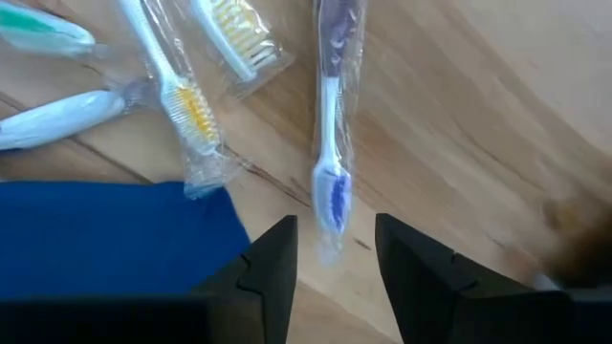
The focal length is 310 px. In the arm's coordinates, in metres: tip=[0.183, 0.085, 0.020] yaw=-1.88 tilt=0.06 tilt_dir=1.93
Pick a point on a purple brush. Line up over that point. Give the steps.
Purple brush: pixel (334, 143)
Spot straight below the gripper: (341, 198)
Offset right in the picture ~ -0.003 m
Offset up in the picture ~ 0.021 m
Picture right, in the arm's axes = (cos(yaw), sin(yaw)) = (cos(-1.88), sin(-1.88)) = (-0.304, -0.953)
Picture up, in the arm's axes = (-sin(yaw), cos(yaw)) = (0.953, -0.304)
Move = offset right * picture right + offset up * picture up = -0.003 * (-0.304, -0.953) + 0.021 * (0.953, -0.304) = (0.021, -0.004) m
Target = tip + move = (0.183, 0.085) + (0.021, -0.004) = (0.204, 0.081) m
Distance to move = sqrt(0.021**2 + (-0.004)**2) = 0.021 m
Lined up already (within 0.02 m)? 0.021 >= 0.02, so no
